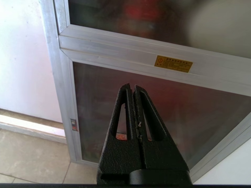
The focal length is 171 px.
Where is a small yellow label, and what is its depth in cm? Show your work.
Position in the image: (173, 64)
Endpoints: (155, 60), (191, 67)
Span in the image = √((191 - 155)² + (67 - 60)²) = 37 px
Real span ≈ 8.6 cm
Depth = focal length · real span / span in the image = 171 · 8.6 / 37 = 39.7 cm
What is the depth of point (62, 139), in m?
1.152
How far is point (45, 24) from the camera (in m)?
0.410
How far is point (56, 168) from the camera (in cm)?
107.6
